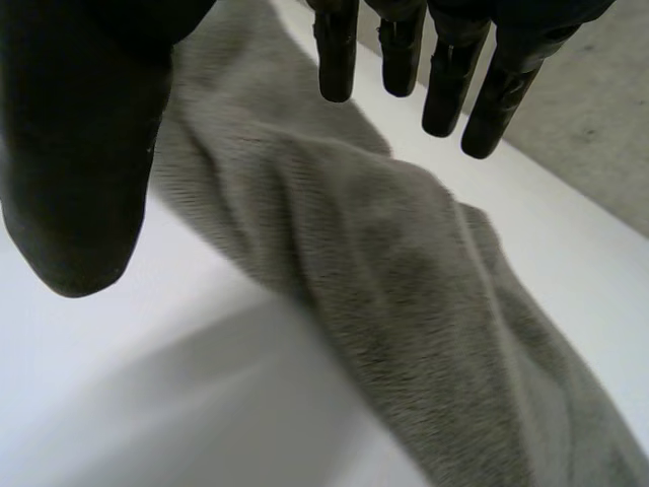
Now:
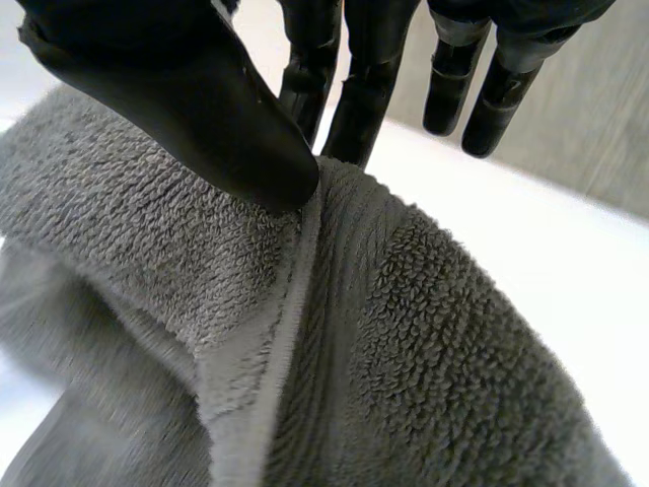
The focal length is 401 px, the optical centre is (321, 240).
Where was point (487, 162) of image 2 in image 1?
[379, 59]
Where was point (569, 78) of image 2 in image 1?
out of view
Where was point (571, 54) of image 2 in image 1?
out of view
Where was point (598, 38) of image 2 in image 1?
out of view
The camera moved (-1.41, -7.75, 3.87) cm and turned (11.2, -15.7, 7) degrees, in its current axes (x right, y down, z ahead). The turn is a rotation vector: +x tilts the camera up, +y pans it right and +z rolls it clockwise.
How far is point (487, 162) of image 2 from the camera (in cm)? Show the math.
Same point in image 1: (379, 59)
Lens distortion: small
Corrected for the turn = (379, 59) rotated by (-11.2, 15.7, -7) degrees = (472, 125)
Shift in y = 125 - 162 = -37 px
Pixels from centre = 125 - 240 = -115 px
Depth = (focal length × move down - pixels from centre × move ahead) / shift = (401 × (-7.75) - (-115) × 3.87) / (-37) = (-3107.75 - (-445.05)) / (-37) = -2662.7 / (-37) = 72.0 cm
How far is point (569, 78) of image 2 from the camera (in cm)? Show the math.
Same point in image 1: out of view, so can't triangulate
Depth ≈ 60.4 cm
